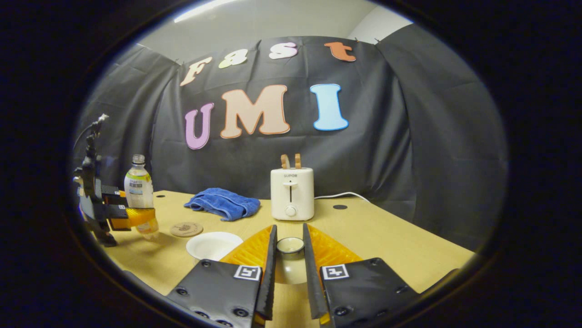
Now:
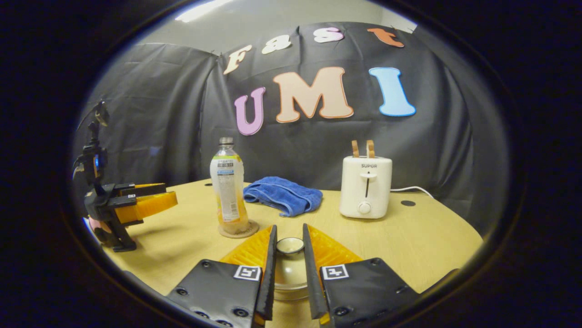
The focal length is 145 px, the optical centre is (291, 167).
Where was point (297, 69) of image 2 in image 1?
[245, 86]
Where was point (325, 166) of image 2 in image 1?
[263, 178]
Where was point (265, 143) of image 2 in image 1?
[210, 157]
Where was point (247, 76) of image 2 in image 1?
[200, 90]
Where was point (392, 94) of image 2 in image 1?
[328, 110]
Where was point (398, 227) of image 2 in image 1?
[325, 226]
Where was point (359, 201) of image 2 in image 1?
[285, 205]
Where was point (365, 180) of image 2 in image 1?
[288, 187]
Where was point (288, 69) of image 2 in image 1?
[237, 86]
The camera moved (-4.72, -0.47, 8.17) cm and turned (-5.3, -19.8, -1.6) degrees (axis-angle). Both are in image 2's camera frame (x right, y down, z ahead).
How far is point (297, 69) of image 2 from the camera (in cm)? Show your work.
Same point in image 1: (245, 86)
Lens distortion: too large to triangulate
Depth ~ 64.9 cm
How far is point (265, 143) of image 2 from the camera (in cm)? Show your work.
Same point in image 1: (210, 157)
Lens distortion: too large to triangulate
Depth ~ 82.2 cm
